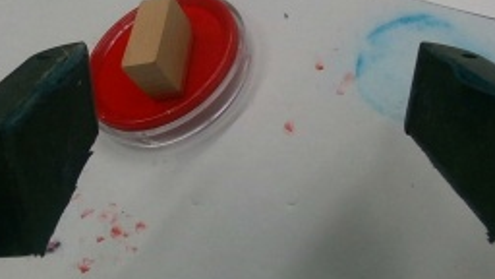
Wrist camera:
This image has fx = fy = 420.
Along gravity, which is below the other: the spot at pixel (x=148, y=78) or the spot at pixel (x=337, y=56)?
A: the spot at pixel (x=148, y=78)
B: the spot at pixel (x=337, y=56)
B
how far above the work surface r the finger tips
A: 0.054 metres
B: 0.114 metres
A
